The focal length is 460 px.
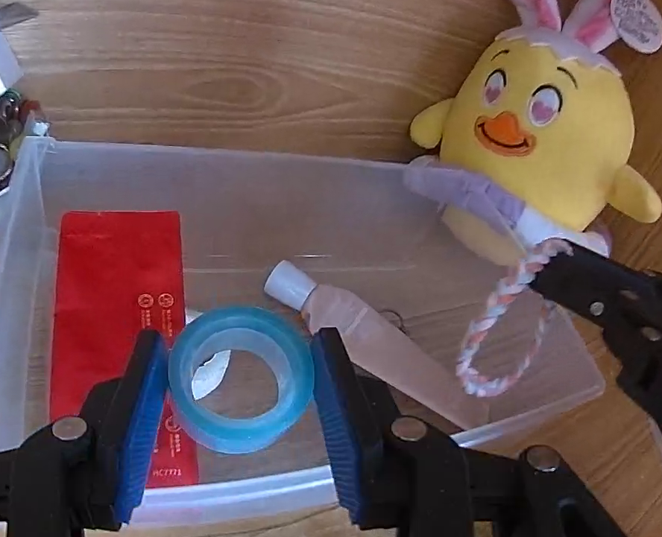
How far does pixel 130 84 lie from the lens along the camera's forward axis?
25.3 cm

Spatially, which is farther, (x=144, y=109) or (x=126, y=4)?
(x=144, y=109)

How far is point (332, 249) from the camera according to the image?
0.29 meters

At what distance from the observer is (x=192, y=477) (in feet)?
0.48

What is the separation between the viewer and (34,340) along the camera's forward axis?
160mm

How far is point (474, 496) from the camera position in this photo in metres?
0.07

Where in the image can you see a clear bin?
(1, 325)

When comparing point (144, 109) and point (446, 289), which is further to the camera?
point (446, 289)

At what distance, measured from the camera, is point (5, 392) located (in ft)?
0.39

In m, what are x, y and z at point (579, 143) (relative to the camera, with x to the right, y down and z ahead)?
(0.165, -0.074, 0.258)

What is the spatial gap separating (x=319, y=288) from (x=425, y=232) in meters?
0.10

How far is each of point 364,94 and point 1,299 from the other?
11.61 inches

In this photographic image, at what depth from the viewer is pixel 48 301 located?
176mm

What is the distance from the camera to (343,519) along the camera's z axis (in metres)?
0.18

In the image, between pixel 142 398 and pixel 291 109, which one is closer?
pixel 142 398

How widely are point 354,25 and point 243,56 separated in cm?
8.3

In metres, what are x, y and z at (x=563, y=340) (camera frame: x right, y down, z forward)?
(0.121, 0.038, 0.212)

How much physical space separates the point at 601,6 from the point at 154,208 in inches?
13.82
